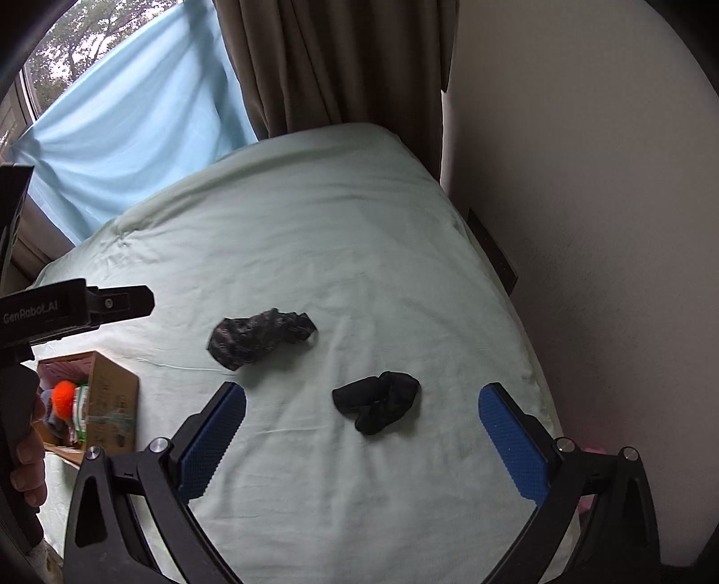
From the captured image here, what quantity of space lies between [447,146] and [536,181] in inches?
14.83

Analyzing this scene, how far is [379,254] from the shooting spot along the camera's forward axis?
0.380 meters

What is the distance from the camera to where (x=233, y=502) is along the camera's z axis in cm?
22.8

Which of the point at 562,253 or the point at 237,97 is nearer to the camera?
the point at 562,253

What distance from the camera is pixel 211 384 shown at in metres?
0.312

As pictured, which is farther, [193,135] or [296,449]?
[193,135]

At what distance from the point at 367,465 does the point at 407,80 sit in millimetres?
853

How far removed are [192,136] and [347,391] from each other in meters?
0.992

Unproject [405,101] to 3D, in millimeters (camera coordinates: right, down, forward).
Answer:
(127, -587, 617)

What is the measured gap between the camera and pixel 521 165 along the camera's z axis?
0.403 meters

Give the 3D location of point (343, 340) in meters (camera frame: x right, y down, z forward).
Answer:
(-0.019, 0.038, 0.319)

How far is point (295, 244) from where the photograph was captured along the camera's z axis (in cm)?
41.6

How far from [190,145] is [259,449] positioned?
999mm

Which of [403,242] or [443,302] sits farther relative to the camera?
[403,242]

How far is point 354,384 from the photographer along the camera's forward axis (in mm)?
269

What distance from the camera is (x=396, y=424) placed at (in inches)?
10.23

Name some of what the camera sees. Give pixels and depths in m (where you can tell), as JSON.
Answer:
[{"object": "wall", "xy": [584, 202], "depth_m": 0.283}, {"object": "small plain black sock", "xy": [380, 400], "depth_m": 0.257}, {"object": "bed", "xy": [337, 234], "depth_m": 0.413}, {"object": "blue sheet", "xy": [126, 144]}]

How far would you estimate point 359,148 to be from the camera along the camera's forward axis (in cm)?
51.8
